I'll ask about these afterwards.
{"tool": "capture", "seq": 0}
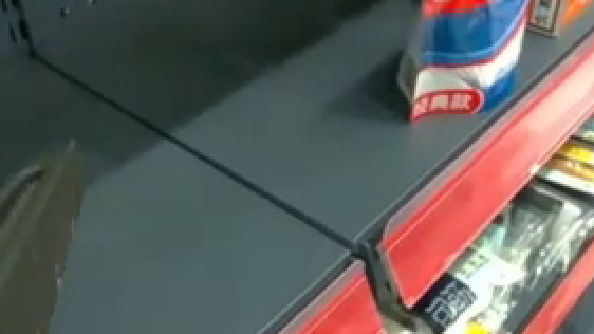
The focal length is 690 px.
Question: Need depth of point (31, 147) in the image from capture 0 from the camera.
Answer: Approximately 42.3 cm.

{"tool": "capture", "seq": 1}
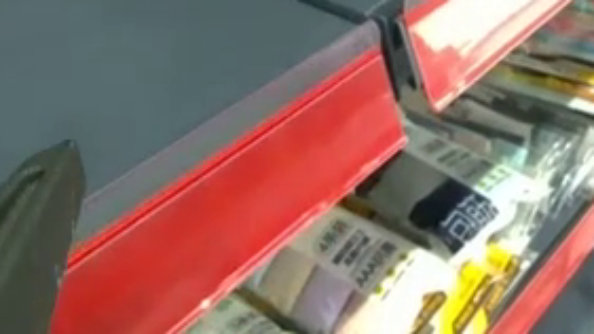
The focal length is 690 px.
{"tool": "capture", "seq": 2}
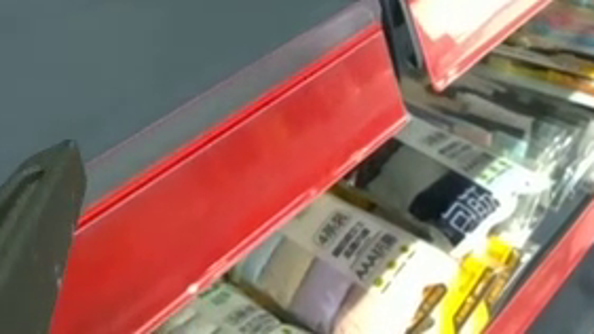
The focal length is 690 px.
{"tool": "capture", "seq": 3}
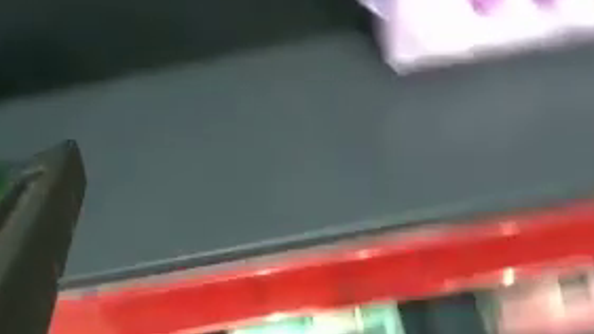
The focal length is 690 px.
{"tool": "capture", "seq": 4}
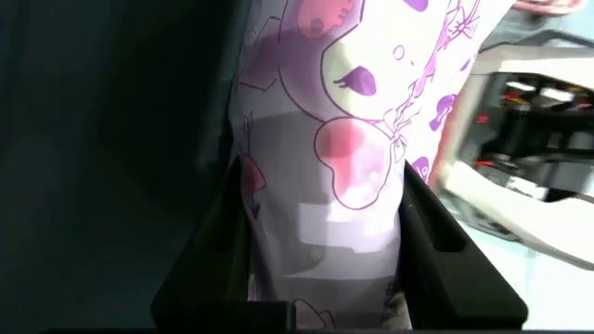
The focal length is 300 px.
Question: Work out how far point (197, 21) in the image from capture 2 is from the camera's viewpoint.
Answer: Approximately 24.7 cm.

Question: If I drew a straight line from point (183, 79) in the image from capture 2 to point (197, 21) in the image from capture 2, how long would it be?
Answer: Approximately 3.7 cm.

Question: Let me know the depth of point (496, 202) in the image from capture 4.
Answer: Approximately 79.1 cm.

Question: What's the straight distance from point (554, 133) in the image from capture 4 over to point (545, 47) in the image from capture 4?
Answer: Approximately 22.9 cm.

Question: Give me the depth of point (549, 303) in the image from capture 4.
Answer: Approximately 85.3 cm.

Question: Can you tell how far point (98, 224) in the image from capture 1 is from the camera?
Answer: Approximately 19.0 cm.

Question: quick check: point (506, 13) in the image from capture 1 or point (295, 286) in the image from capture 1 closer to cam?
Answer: Point (506, 13) in the image from capture 1.

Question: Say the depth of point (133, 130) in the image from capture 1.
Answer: Approximately 21.6 cm.

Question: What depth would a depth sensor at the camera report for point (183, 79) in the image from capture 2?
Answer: Approximately 21.9 cm.

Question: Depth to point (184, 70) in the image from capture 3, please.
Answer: Approximately 45.5 cm.

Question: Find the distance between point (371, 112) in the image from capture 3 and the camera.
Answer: Approximately 40.7 cm.

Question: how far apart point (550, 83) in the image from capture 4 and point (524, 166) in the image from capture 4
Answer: Approximately 23.2 cm.

